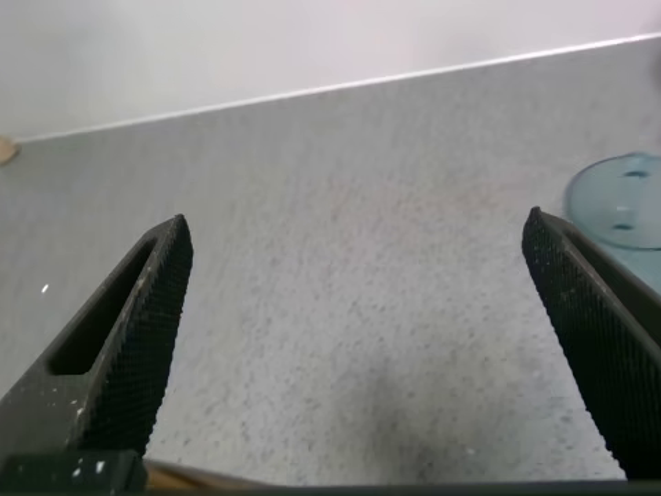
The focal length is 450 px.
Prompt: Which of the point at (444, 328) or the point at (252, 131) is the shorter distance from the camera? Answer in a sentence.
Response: Depth-wise, of the point at (444, 328) and the point at (252, 131), the nearer is the point at (444, 328).

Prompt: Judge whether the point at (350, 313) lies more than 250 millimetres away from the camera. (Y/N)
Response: Y

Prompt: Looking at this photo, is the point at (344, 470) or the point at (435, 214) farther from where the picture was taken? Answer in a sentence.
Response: When the point at (344, 470) and the point at (435, 214) are compared by camera distance, the farther is the point at (435, 214).

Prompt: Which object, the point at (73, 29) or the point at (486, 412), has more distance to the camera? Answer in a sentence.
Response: Of the point at (73, 29) and the point at (486, 412), the more remote from the camera is the point at (73, 29).

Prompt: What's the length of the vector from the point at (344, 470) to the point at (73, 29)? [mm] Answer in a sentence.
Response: The segment joining the point at (344, 470) and the point at (73, 29) has a length of 795 millimetres.

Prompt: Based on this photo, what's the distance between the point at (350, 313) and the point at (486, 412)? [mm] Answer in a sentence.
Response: Between the point at (350, 313) and the point at (486, 412), the distance is 150 millimetres.

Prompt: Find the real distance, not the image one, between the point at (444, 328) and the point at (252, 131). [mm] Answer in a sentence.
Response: The vector from the point at (444, 328) to the point at (252, 131) has a length of 457 millimetres.

